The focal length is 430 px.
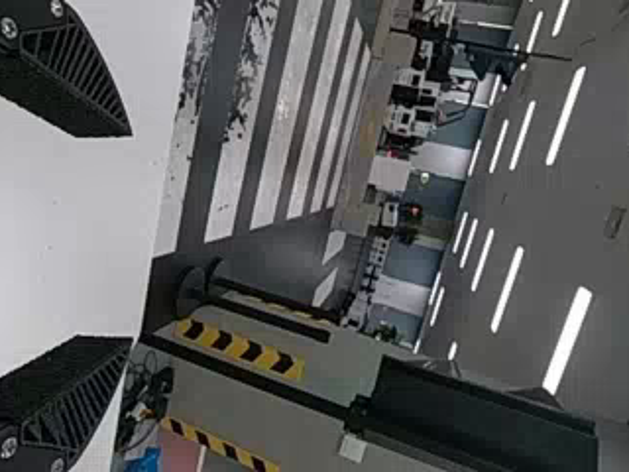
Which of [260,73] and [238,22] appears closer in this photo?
[238,22]

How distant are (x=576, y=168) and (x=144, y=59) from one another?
5.293 m

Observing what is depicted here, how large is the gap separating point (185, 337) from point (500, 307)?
5.028m

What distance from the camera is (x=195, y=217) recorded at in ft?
7.816

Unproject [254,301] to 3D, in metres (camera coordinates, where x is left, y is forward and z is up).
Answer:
(0.443, 3.089, -0.479)

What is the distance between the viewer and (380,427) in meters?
1.463

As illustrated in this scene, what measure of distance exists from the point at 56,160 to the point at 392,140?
10034mm

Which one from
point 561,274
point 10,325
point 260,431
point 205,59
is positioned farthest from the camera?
point 561,274

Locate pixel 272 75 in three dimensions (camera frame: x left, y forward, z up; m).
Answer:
(0.293, 2.883, 1.092)

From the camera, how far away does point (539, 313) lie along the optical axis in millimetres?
4695

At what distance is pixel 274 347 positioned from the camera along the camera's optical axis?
8.207ft

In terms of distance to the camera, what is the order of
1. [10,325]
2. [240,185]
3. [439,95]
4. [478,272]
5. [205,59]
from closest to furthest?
[10,325] < [205,59] < [240,185] < [478,272] < [439,95]

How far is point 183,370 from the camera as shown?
2515mm

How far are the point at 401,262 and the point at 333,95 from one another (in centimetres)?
1048.0

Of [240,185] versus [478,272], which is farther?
[478,272]

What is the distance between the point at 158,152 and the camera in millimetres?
617

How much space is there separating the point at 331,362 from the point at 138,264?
2.023 meters

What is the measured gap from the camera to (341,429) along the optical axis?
2.312 metres

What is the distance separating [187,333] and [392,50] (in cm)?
545.0

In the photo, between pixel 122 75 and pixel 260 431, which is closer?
pixel 122 75

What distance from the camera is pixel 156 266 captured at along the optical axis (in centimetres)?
211.9

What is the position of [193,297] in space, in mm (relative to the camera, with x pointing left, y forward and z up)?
(715, 2464, -364)

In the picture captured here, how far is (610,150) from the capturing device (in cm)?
413.1
